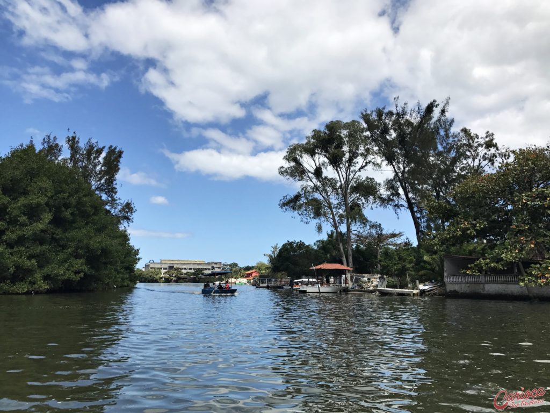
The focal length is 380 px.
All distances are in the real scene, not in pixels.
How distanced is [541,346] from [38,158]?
38675 millimetres

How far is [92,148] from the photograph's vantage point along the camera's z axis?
161 ft

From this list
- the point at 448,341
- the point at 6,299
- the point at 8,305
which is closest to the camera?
the point at 448,341

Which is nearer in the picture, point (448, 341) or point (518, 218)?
point (448, 341)

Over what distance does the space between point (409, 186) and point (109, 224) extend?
37.4 meters

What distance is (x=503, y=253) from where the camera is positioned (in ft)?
77.6

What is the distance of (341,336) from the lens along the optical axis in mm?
12250

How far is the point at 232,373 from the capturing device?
7324 millimetres

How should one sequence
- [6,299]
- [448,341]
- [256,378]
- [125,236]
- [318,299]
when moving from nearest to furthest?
[256,378]
[448,341]
[6,299]
[318,299]
[125,236]

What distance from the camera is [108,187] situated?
173ft

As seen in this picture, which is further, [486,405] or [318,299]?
[318,299]

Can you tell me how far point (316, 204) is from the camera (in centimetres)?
4825

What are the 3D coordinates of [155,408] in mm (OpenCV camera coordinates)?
(-1660, 2810, 5246)

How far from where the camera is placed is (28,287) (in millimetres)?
32719

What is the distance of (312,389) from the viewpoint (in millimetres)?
6270

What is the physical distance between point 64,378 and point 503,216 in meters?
29.4

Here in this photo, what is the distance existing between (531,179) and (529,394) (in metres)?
24.5

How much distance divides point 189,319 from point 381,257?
33055 mm

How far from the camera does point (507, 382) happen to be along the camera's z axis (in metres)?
6.57

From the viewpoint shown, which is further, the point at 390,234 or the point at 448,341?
the point at 390,234

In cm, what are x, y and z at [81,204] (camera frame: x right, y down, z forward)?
(-2054, -20, 4006)

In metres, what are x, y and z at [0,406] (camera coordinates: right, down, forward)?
(-3.77, 2.75, 5.18)

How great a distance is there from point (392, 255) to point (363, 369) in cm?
3948
